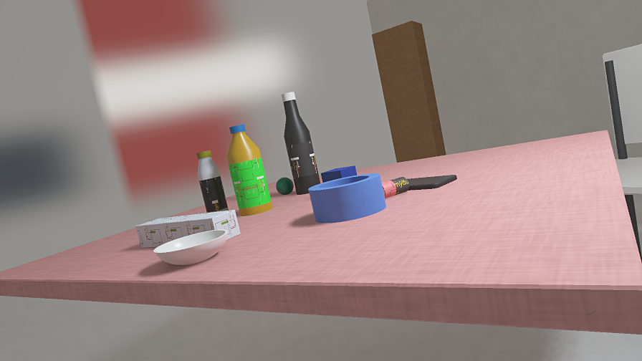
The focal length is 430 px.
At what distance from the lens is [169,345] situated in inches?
76.63

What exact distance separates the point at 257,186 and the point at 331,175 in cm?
14.4

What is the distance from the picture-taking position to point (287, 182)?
1.026 m

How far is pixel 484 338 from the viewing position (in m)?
1.449

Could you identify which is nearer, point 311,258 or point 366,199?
point 311,258

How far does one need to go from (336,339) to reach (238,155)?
1.093 metres

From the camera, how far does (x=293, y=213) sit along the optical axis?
0.754 m

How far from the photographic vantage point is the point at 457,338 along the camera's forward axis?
1.484m

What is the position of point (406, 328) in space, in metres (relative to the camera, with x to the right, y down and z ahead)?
(0.323, 0.559, 1.632)

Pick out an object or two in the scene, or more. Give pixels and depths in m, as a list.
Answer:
- bottle (299, 147): 0.968 m

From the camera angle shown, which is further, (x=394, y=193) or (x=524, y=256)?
(x=394, y=193)

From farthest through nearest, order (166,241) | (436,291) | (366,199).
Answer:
1. (166,241)
2. (366,199)
3. (436,291)

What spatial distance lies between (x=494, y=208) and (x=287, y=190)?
0.607m

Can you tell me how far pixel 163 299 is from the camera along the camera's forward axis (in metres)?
0.488

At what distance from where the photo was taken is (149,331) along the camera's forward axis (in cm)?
216.6

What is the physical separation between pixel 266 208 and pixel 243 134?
5.96 inches

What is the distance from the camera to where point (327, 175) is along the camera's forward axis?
84.1 cm

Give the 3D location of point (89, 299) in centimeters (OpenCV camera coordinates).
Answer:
(-30.9, 15.8, 57.7)
